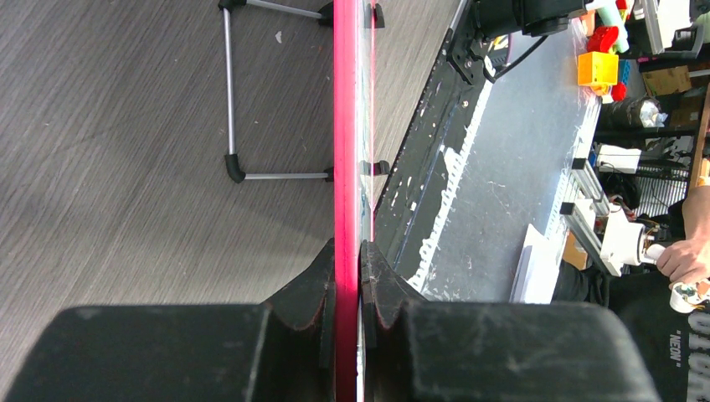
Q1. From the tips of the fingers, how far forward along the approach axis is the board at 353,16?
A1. 9 millimeters

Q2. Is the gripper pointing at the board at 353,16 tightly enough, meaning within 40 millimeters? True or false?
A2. False

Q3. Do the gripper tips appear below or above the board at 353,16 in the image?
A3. Below

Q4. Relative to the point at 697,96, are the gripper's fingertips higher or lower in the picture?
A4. Lower

